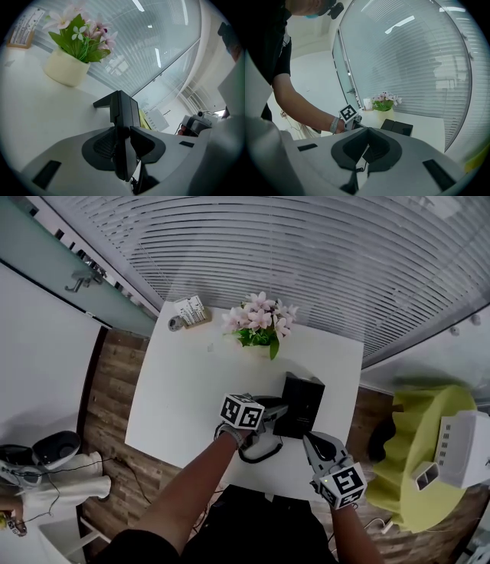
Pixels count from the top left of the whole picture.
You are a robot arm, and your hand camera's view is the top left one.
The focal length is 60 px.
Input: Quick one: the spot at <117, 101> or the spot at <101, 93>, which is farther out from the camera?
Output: the spot at <101, 93>
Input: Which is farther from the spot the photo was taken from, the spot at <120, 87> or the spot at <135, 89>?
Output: the spot at <135, 89>
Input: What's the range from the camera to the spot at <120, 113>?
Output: 4.0 inches
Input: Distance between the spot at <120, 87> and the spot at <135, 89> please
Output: 6.9 inches
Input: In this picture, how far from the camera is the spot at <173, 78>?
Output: 26.9 inches
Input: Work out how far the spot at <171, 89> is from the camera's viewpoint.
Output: 42.5 inches
